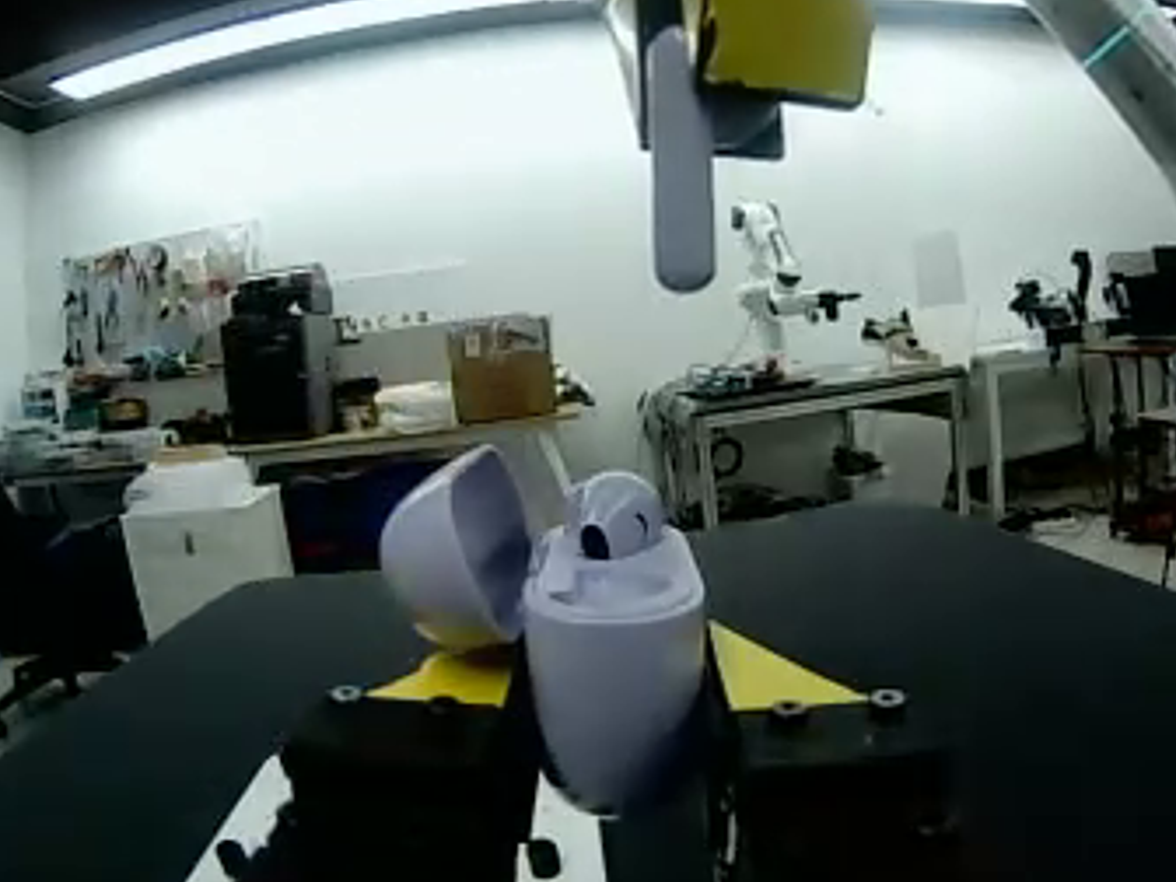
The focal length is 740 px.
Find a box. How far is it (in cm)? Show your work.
Pixel: (495, 355)
Edge pixels: (453, 373), (551, 363)
Apparent size = sqrt((551 - 453)^2 + (373 - 363)^2) = 99 px
Actual size ≈ 33.0 cm
Distance from the camera = focal length * actual size / apparent size = 740 * 33.0 / 99 = 246.7 cm
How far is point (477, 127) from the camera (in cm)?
308.1
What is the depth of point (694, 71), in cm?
7.5
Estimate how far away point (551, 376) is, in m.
2.493
